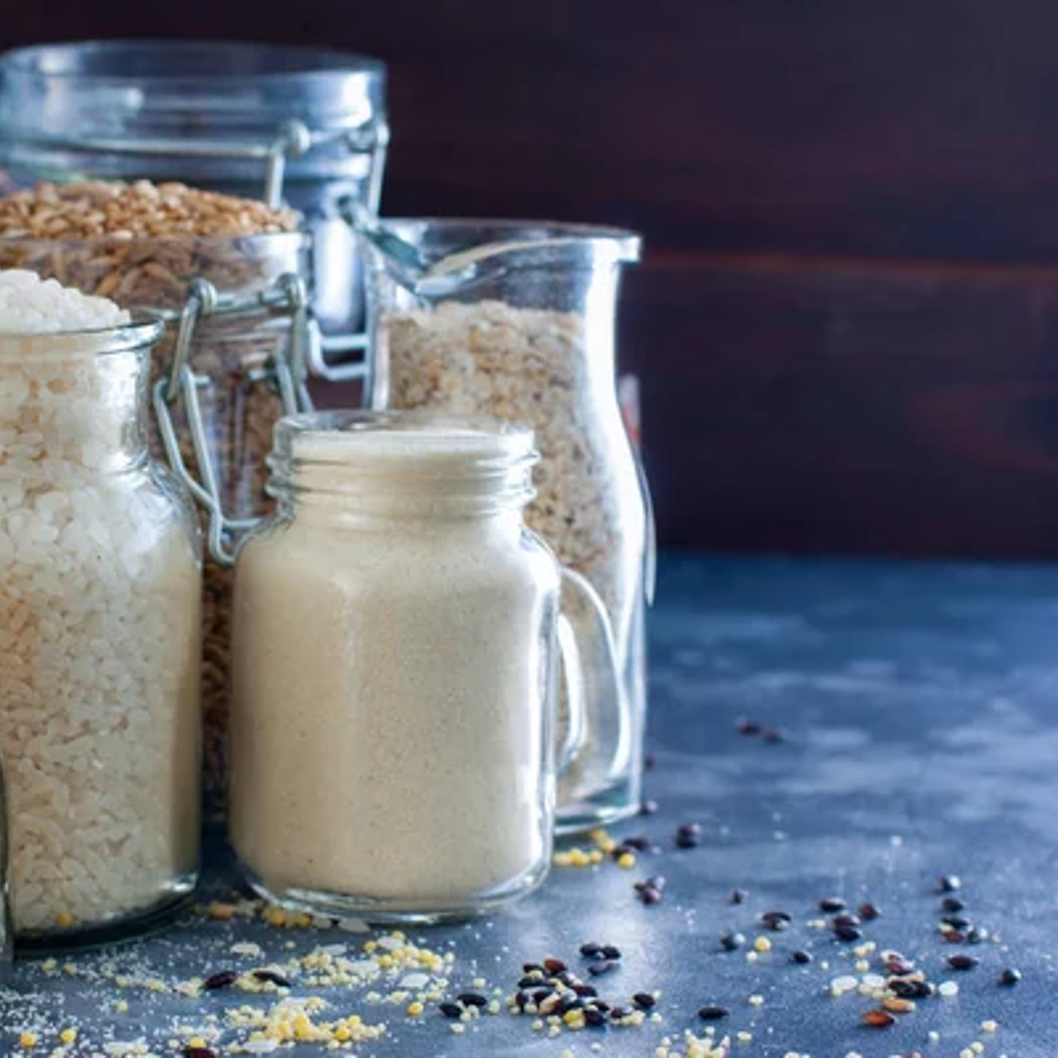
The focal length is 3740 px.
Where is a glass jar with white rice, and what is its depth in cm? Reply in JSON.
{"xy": [64, 572], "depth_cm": 67.1}
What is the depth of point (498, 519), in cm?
69.6
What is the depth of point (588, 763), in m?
0.77
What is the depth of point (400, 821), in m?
0.69
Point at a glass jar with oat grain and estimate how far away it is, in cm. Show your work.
Position in the image: (220, 371)
Opposite edges: (83, 186), (220, 826)
Size in pixels = sqrt((220 - 83)**2 + (826 - 186)**2) = 654 px
Physical size ~ 12.9 cm
Distance = focal length * physical size / size in pixels = 3740 * 12.9 / 654 = 73.8 cm
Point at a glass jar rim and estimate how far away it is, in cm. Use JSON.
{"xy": [101, 242], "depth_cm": 72.6}
